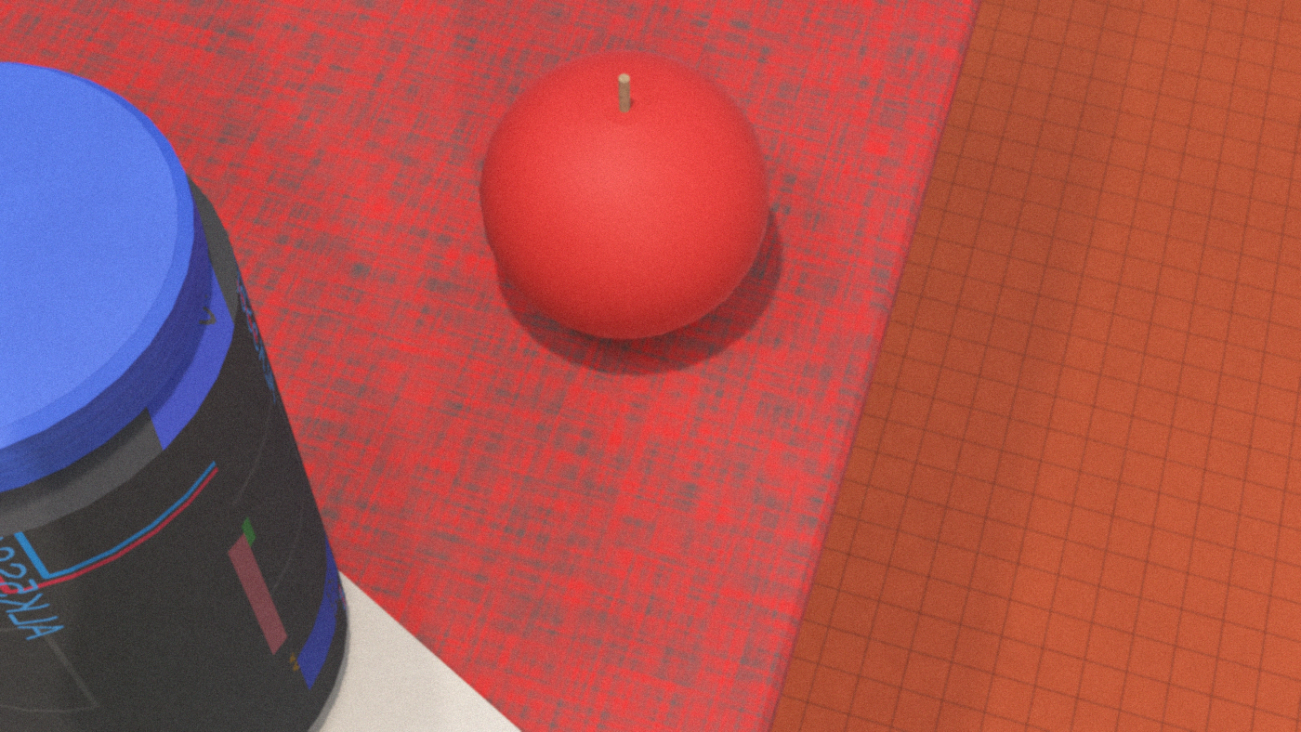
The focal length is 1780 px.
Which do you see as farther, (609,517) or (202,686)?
(609,517)

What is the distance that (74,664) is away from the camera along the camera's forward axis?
0.303 metres

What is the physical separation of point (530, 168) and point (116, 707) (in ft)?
0.489

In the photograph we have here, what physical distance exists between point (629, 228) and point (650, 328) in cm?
3.2

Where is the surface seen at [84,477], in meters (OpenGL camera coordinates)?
(-0.084, -0.017, -0.265)

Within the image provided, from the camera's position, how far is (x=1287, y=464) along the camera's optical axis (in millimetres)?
1137

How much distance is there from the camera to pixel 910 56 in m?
0.493

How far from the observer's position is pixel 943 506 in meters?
1.120

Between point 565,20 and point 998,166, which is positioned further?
point 998,166

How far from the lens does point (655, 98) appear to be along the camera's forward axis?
0.402 meters

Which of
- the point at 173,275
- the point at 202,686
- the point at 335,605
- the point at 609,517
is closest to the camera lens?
the point at 173,275

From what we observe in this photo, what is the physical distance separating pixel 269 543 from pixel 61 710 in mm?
47

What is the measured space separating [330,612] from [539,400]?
8.5 cm

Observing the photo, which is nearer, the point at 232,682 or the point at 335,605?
the point at 232,682

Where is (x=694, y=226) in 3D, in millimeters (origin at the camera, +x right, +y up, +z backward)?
(10, 31, -398)

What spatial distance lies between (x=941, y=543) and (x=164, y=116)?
0.722m

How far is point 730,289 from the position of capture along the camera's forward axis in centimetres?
42.0

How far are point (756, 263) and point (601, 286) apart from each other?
0.218 feet

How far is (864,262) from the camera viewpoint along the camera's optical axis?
45.6 centimetres

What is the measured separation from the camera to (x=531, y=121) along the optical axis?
405 millimetres

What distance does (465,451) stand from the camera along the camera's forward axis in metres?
0.426

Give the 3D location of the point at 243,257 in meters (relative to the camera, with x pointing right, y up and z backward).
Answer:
(-0.104, 0.028, -0.455)

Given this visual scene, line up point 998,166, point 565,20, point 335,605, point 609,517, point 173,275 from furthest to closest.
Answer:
1. point 998,166
2. point 565,20
3. point 609,517
4. point 335,605
5. point 173,275
